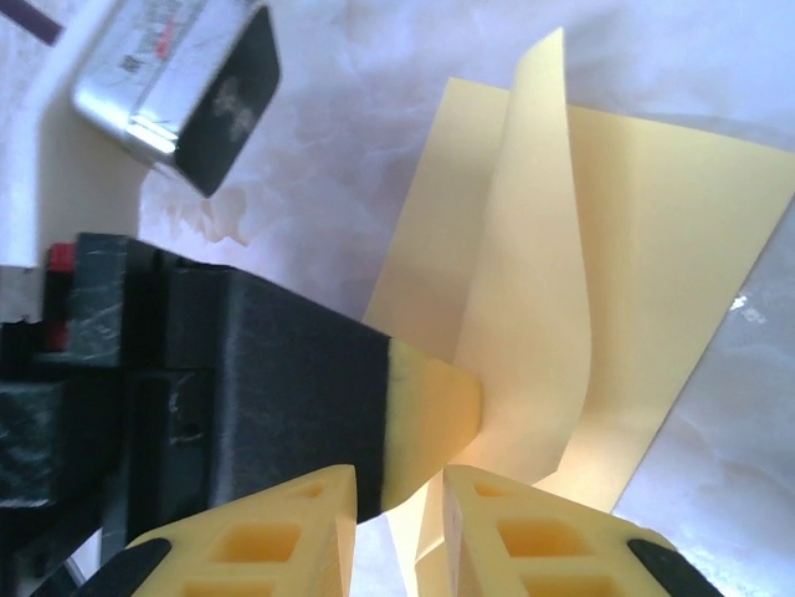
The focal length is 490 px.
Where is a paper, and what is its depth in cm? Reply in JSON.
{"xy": [680, 205], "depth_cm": 11.0}
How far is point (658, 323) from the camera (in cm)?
11.3
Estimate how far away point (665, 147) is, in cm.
11.2
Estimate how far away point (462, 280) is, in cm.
14.6
